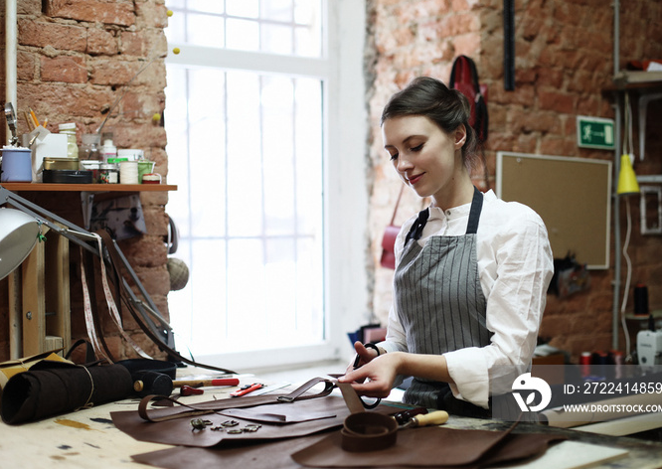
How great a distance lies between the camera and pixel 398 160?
182cm

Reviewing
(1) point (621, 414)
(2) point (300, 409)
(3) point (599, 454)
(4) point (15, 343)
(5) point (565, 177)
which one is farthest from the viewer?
(5) point (565, 177)

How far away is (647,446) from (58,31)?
6.70 ft

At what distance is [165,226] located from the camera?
8.33 ft

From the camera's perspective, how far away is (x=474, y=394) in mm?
1606

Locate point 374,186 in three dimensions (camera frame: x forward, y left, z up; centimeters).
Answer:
(356, -21, 23)

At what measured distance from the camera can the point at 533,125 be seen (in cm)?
334

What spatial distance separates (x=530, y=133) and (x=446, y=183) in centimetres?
164

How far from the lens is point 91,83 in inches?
94.3

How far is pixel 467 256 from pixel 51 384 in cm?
98

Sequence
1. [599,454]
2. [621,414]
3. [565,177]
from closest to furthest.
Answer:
[599,454] < [621,414] < [565,177]

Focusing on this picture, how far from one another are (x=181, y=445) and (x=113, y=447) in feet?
0.44

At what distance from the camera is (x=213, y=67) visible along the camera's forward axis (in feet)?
10.8

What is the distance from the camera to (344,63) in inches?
144

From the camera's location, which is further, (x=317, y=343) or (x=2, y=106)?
(x=317, y=343)

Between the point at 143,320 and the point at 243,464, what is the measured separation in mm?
1303

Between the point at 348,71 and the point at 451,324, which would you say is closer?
the point at 451,324

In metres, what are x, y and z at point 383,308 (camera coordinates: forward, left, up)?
(3.51, -0.25, -0.35)

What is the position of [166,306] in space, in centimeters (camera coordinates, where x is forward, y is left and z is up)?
(254, 57, -25)

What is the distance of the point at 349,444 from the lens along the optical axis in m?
1.26

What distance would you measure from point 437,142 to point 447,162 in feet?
0.18

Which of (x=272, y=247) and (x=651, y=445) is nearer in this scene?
(x=651, y=445)

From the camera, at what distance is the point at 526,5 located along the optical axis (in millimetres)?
3278
